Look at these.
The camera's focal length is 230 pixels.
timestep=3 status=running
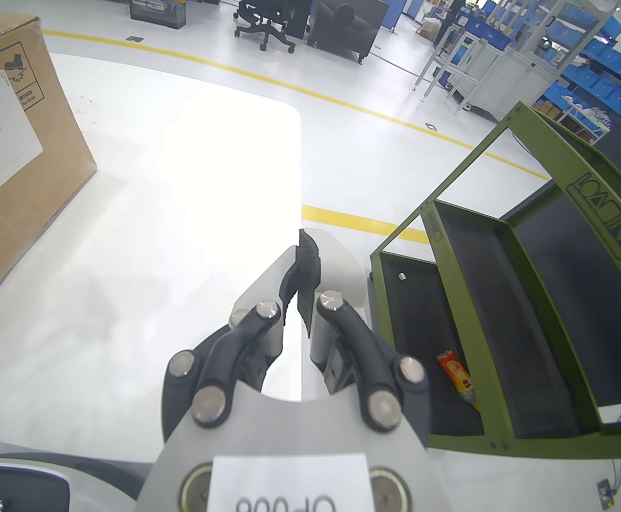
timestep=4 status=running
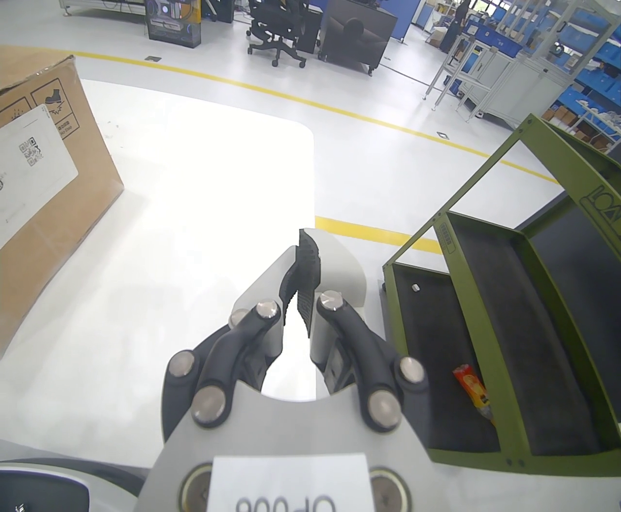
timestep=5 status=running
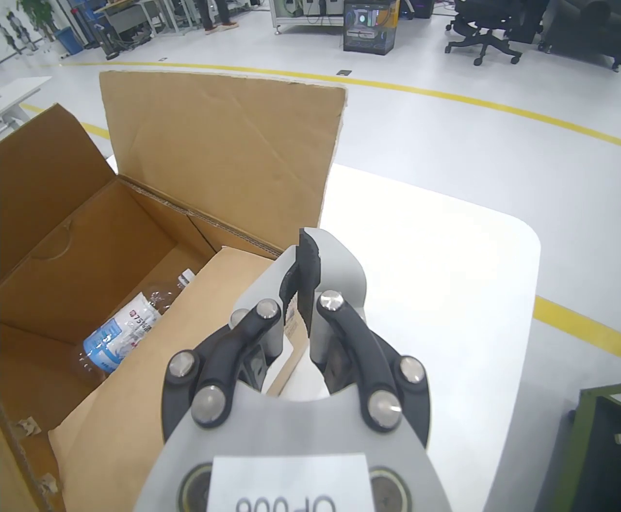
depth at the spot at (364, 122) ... 161 cm
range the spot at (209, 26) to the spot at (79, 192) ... 501 cm
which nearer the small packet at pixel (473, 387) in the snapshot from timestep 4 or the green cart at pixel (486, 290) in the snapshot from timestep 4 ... the green cart
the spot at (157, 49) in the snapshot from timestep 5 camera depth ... 344 cm
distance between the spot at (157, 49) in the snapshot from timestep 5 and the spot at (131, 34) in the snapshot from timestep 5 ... 104 cm
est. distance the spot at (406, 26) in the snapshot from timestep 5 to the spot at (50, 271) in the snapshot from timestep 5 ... 394 cm
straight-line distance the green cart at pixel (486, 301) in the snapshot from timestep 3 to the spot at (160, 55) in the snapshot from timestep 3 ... 260 cm
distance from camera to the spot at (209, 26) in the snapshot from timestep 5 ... 353 cm
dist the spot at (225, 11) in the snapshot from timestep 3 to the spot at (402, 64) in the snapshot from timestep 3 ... 269 cm
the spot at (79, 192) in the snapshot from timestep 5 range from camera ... 26 cm
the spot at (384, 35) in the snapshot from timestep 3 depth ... 440 cm
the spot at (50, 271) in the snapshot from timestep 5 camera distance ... 27 cm
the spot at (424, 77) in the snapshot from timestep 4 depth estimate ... 352 cm
